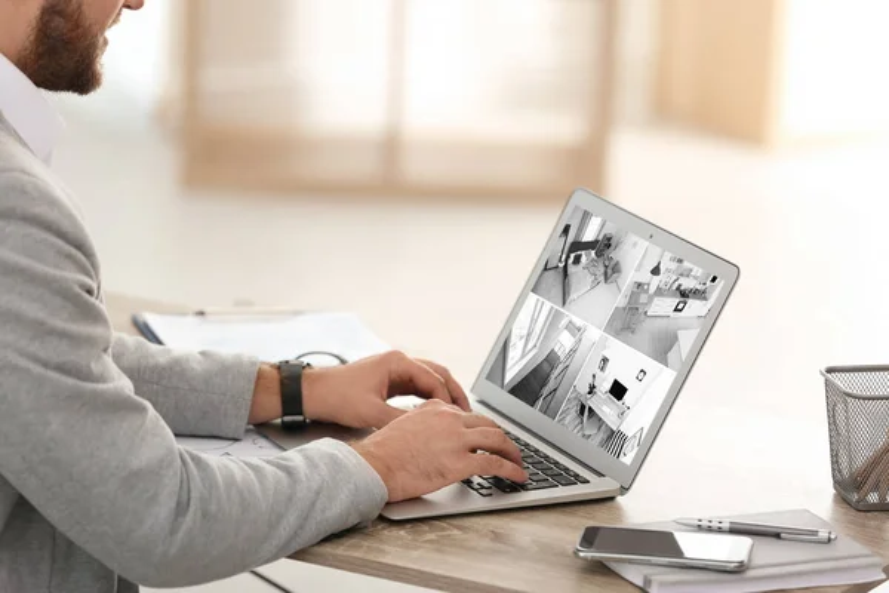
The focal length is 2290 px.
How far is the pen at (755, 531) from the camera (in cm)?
208.2
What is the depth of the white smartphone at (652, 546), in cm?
201.3
